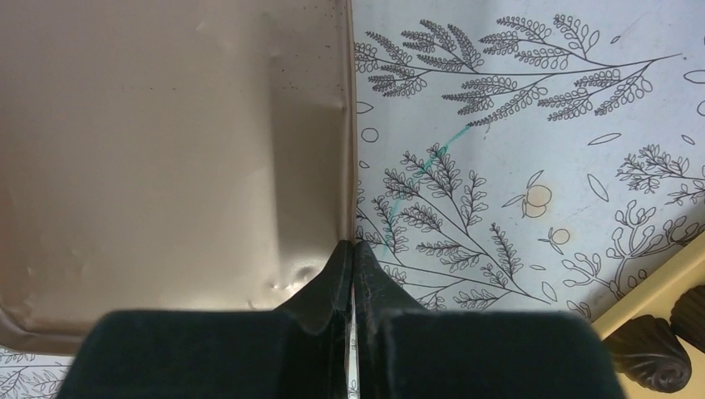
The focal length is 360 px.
1. Camera-to-spot at pixel (488, 163) range?
13.6 centimetres
2. Tell me which of the spot at pixel (643, 194) and the spot at pixel (182, 296) sits nearer to the lens.
the spot at pixel (643, 194)
3. Let me check the distance from the spot at pixel (488, 163) to the spot at pixel (606, 146).
4.2 centimetres
4. What distance separates the spot at pixel (168, 28) from the camera?
13.0 centimetres
5. Say how far the spot at pixel (168, 28) is from the spot at pixel (182, 296).
11.6 centimetres
6. Please tell me the depth of the spot at pixel (553, 48) as seen from the camera.
12.1 centimetres
7. At what distance from the camera does the spot at pixel (429, 198) appear?
14.3 centimetres
